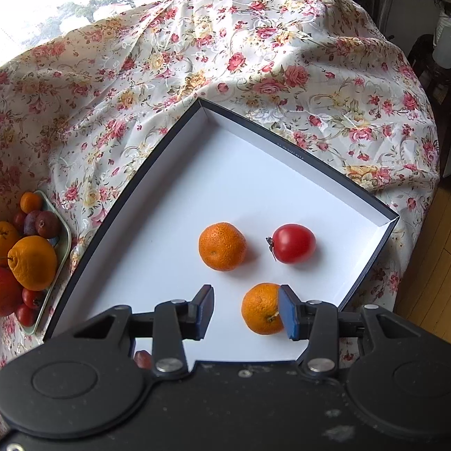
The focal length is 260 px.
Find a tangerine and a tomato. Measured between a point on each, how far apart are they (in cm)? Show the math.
Tangerine: at (262, 308), depth ≈ 19.1 cm
Tomato: at (294, 243), depth ≈ 20.5 cm
Difference across the image ≈ 5.6 cm
Depth difference = 20.5 − 19.1 = 1.4 cm
Total distance = √(difference across the image² + depth difference²) = √(5.6² + 1.4²) = 5.8 cm
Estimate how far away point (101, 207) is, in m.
0.271
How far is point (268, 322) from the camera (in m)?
0.191
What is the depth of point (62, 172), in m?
0.299
